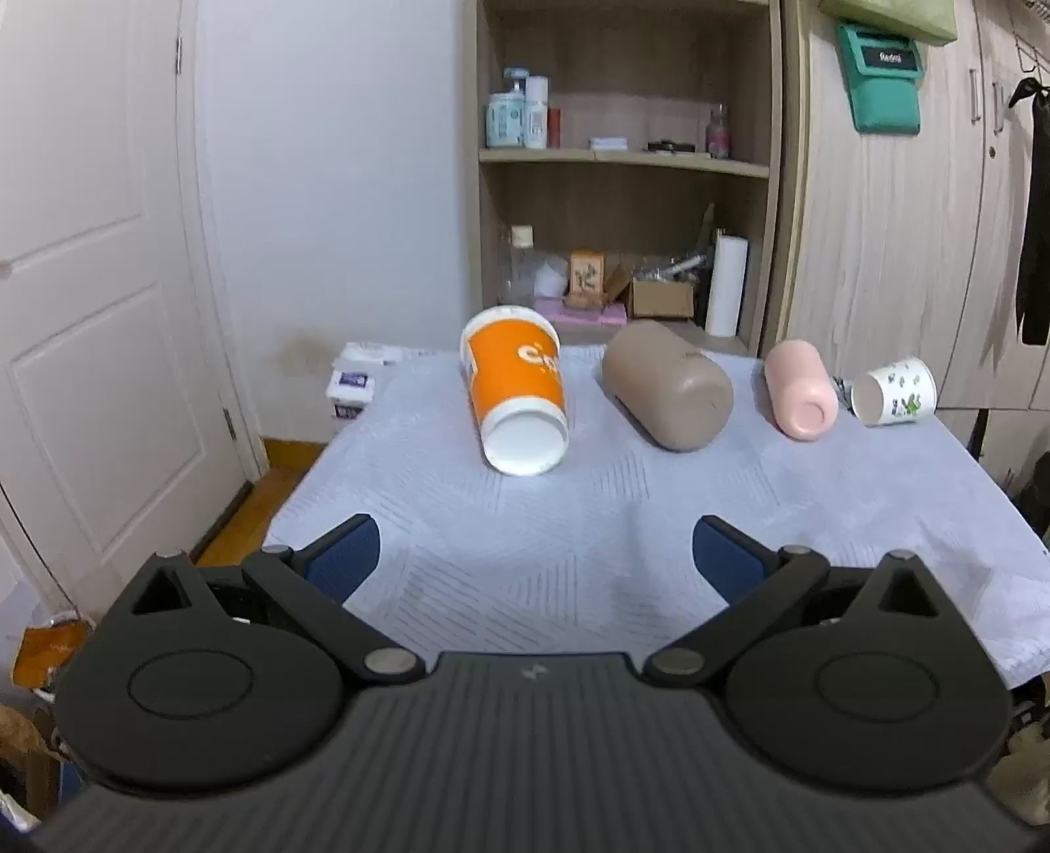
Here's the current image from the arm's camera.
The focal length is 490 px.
Suppose a coordinate system puts the beige tumbler at x=680, y=395 at a lower x than the orange paper cup. Toward which image side, left or right, does x increase?
=> Left.
Which would a tape measure from the camera show a bigger reading for, the paper roll or the pink tumbler at x=804, y=398?
=> The paper roll.
With pixel columns counted from the left edge, is the paper roll's column minus the centre column negative or positive?
=> Positive.
Rotate this picture by 180°. Which side is the orange paper cup on relative to the paper roll, left or right?
=> Right.
In 'the paper roll is ___ the camera than the orange paper cup', which phrase, closer to or farther from, would make the sentence wrong?
=> Closer to.
If a gradient fades the image to black at its bottom edge, which of the beige tumbler at x=680, y=395 or the paper roll would be dimmed more?
=> The beige tumbler.
